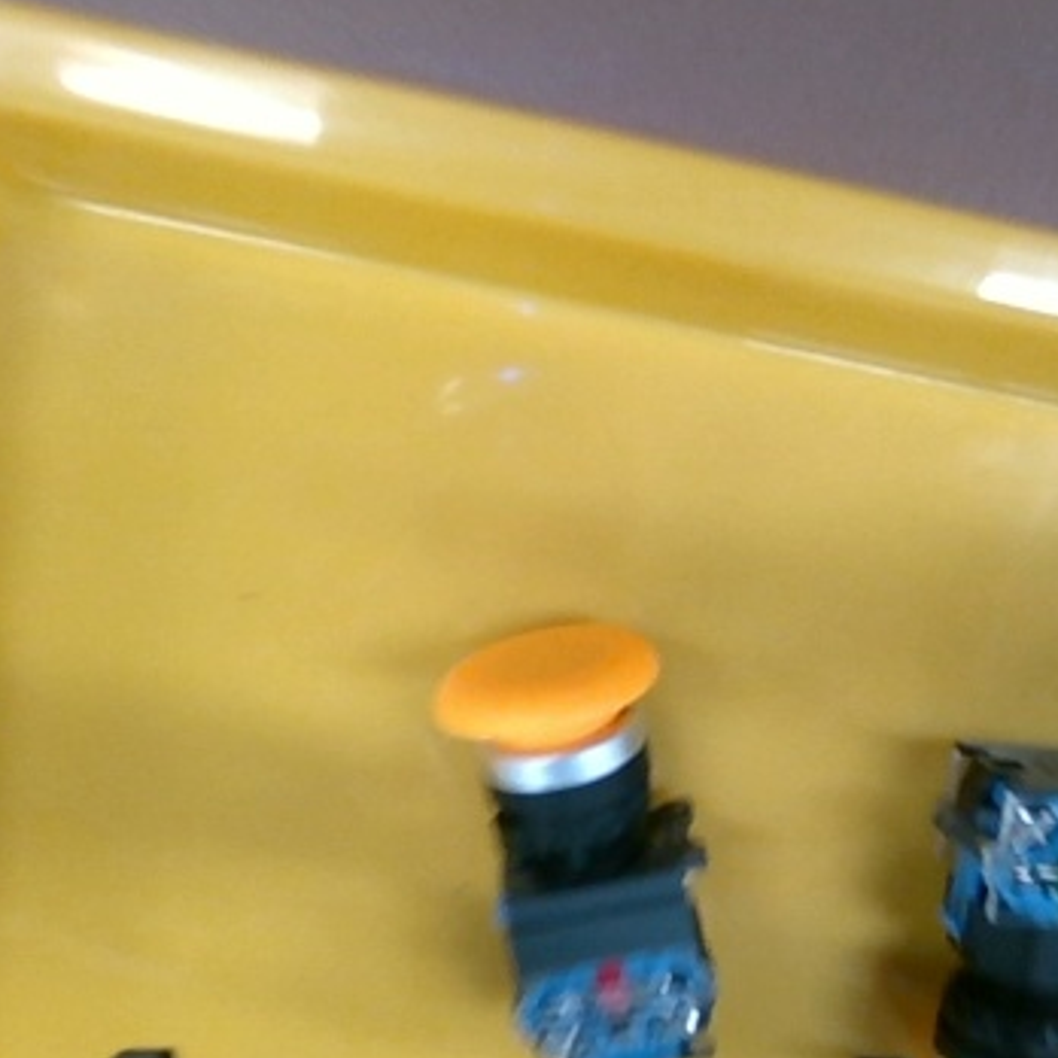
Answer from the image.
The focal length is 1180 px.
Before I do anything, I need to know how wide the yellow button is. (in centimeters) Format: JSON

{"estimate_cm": 3.7}

